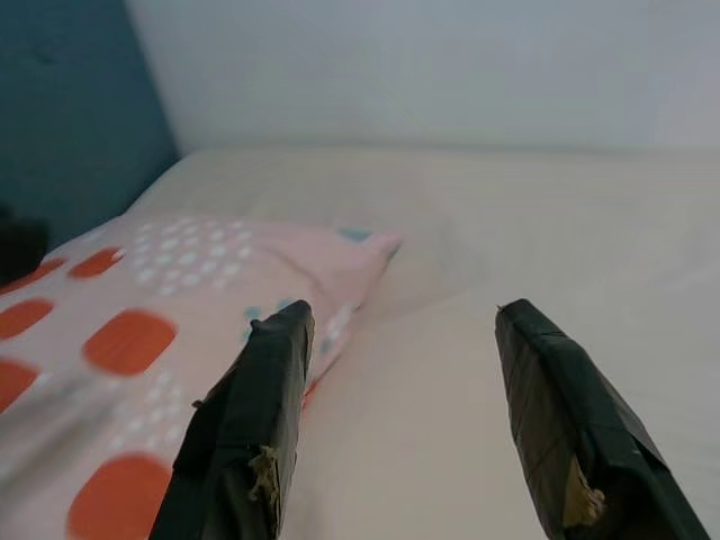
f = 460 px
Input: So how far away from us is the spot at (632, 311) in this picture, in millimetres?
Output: 494 millimetres.
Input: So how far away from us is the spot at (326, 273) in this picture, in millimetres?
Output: 432 millimetres.
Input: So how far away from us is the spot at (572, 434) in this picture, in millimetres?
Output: 67 millimetres.
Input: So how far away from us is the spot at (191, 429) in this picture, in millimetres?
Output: 68 millimetres.
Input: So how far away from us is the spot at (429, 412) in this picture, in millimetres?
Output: 410 millimetres.
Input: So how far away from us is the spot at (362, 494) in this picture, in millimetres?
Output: 355 millimetres.
